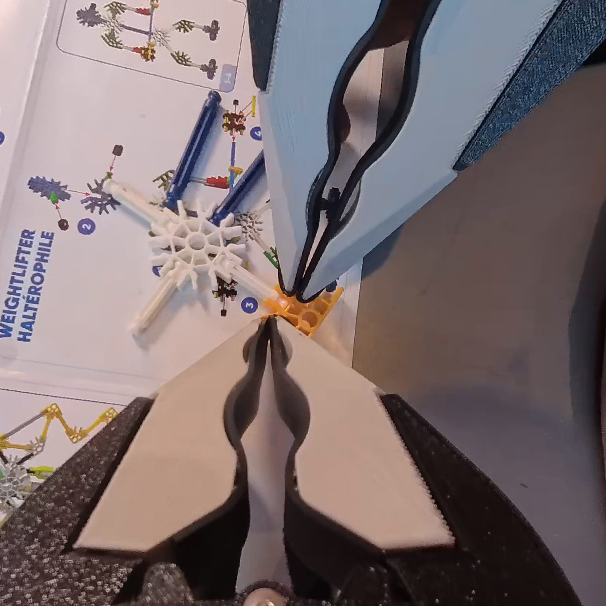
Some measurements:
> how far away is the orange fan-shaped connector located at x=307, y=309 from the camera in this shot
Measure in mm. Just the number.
161
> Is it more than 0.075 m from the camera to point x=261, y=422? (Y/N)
Y
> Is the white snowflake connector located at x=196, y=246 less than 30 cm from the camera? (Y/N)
Y
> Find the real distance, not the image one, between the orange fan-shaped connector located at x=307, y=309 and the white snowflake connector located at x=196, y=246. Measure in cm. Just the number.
5.2
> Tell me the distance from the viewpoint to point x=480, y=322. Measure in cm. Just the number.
17.8
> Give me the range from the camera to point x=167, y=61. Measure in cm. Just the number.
18.6
